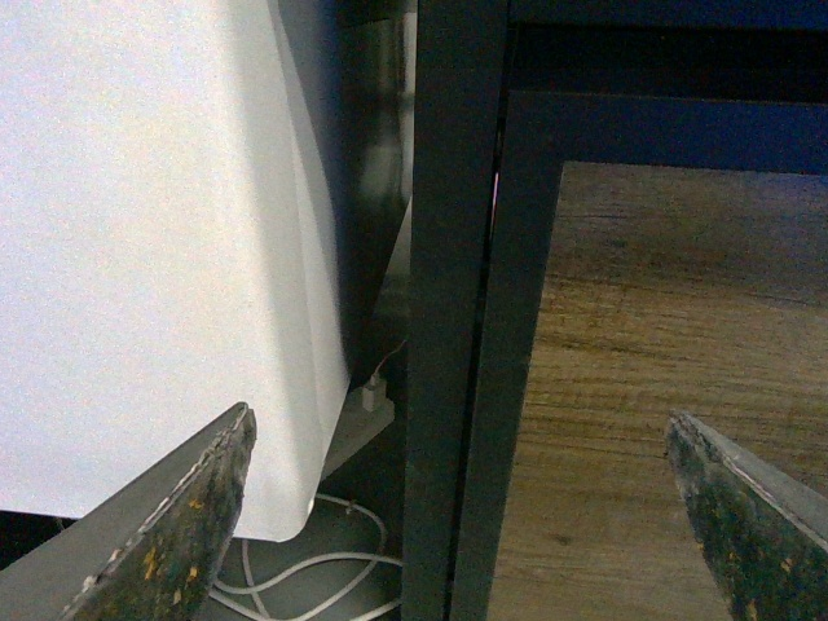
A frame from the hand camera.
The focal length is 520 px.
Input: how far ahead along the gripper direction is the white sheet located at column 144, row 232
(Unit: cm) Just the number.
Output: 12.2
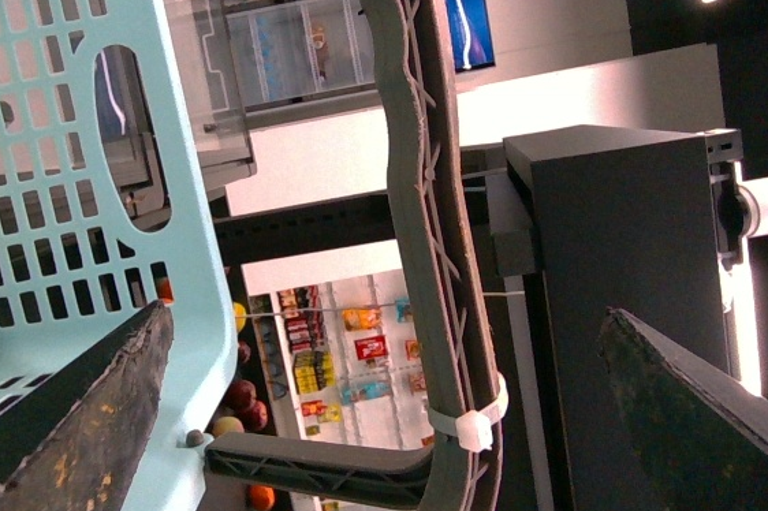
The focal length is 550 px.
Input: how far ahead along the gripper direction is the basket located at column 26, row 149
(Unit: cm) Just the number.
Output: 21.1
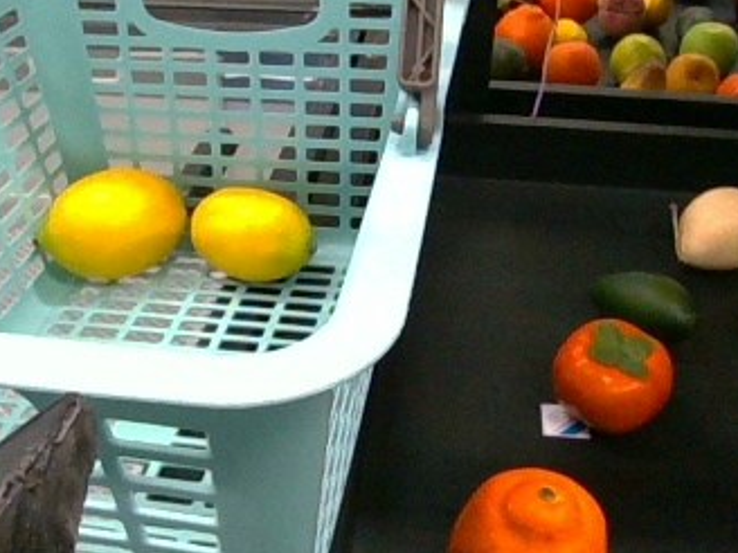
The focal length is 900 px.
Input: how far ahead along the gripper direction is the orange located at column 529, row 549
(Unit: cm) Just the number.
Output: 26.3
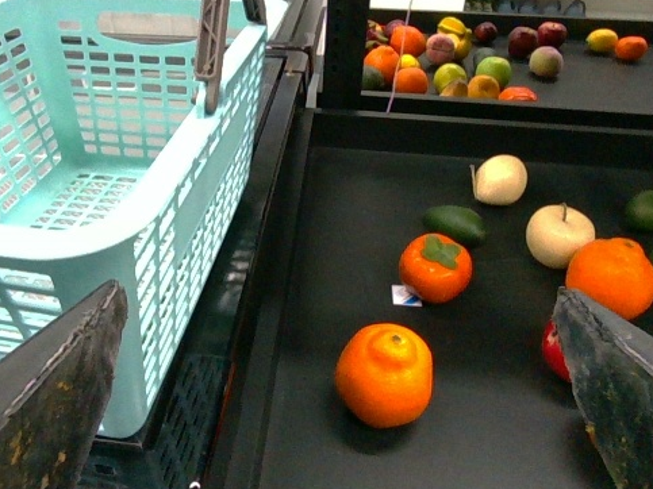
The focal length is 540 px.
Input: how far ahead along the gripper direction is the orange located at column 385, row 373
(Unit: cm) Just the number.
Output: 26.0
